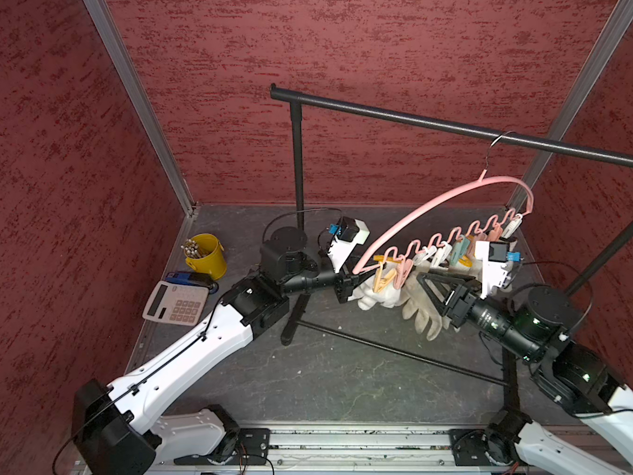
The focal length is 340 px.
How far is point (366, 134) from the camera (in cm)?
102.8
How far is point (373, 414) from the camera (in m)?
0.802
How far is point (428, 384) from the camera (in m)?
0.848
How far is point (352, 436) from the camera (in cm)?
78.2
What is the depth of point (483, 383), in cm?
84.6
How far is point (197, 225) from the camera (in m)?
1.189
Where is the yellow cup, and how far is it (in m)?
(205, 254), 0.948 m
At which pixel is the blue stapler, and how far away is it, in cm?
(202, 280), 97.5 cm
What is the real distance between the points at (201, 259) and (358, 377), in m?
0.527
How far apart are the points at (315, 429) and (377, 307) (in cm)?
32.8
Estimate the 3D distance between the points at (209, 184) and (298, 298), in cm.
54.0
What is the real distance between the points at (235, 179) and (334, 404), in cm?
78.7
